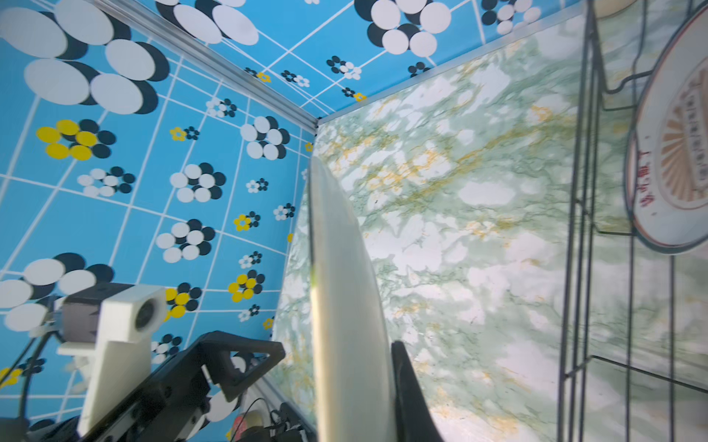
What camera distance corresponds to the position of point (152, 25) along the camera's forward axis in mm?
535

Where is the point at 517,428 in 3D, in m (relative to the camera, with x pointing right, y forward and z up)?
(0.171, 0.285, -0.228)

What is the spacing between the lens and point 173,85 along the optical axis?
0.575 m

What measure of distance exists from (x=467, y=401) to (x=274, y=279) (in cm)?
57.7

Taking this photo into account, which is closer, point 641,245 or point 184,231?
point 641,245

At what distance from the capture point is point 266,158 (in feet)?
2.358

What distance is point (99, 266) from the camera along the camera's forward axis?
0.490 m

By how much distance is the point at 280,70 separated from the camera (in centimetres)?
62.0

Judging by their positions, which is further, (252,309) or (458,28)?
(252,309)

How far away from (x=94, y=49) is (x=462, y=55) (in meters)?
0.724

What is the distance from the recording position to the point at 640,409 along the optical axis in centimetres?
23.2

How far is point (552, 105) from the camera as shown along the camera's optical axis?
13.67 inches

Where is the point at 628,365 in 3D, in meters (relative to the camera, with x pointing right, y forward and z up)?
(0.256, 0.243, -0.137)

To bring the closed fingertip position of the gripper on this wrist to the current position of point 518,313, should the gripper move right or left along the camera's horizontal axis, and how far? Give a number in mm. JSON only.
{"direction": "right", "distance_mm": 188}

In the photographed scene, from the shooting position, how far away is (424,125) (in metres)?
0.484

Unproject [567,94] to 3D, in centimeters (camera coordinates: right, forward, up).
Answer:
(27.2, 33.9, 15.7)

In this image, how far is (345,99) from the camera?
665 mm

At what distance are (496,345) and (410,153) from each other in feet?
1.080

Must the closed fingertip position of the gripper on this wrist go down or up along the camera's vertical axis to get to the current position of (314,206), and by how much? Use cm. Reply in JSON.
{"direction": "up", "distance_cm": 5.3}

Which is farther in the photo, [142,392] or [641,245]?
[641,245]

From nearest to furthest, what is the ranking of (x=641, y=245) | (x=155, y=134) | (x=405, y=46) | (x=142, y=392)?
(x=142, y=392)
(x=641, y=245)
(x=405, y=46)
(x=155, y=134)

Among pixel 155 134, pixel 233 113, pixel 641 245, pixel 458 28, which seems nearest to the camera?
pixel 641 245

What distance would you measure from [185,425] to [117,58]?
26.12 inches

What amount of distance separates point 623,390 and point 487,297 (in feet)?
0.464

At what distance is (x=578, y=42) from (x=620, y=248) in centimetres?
27.3

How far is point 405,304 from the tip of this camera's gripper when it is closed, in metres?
0.336

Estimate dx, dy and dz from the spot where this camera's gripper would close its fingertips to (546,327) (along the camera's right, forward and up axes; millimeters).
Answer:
(208, 196, -71)
